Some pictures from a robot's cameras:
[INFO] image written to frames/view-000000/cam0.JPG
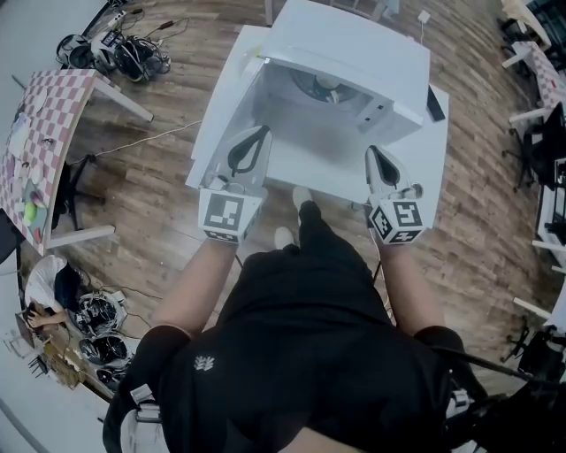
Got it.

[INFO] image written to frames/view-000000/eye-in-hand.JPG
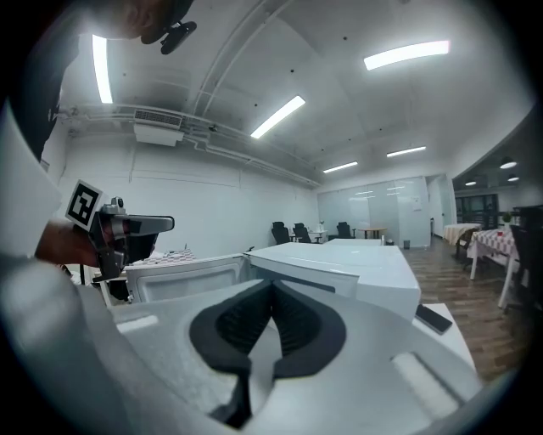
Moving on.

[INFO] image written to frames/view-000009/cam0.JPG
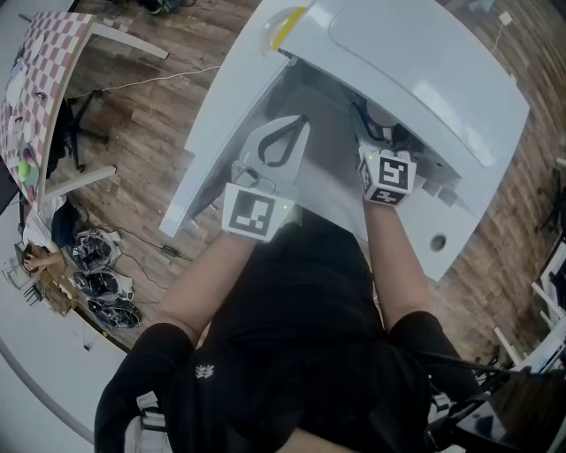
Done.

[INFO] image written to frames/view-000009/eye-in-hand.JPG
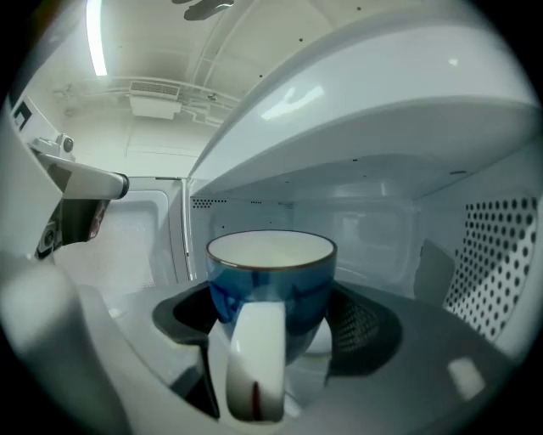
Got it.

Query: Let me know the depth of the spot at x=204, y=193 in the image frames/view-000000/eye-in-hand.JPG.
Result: 2.91 meters
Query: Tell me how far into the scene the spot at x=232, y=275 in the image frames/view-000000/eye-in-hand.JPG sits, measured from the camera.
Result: 0.40 meters
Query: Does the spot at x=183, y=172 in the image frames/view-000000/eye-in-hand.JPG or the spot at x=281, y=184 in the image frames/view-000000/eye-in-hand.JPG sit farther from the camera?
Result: the spot at x=281, y=184 in the image frames/view-000000/eye-in-hand.JPG
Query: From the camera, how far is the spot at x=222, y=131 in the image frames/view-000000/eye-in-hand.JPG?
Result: 2.66 meters
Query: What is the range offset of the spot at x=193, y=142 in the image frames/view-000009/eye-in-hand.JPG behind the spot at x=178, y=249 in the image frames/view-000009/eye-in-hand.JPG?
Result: 2.23 meters
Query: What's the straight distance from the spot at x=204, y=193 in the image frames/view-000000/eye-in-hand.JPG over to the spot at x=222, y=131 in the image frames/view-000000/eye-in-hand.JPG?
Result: 1.59 meters
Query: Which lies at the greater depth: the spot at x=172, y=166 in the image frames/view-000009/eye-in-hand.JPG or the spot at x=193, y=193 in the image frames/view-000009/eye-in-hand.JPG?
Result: the spot at x=172, y=166 in the image frames/view-000009/eye-in-hand.JPG
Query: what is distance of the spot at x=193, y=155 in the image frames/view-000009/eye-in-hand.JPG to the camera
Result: 2.47 meters
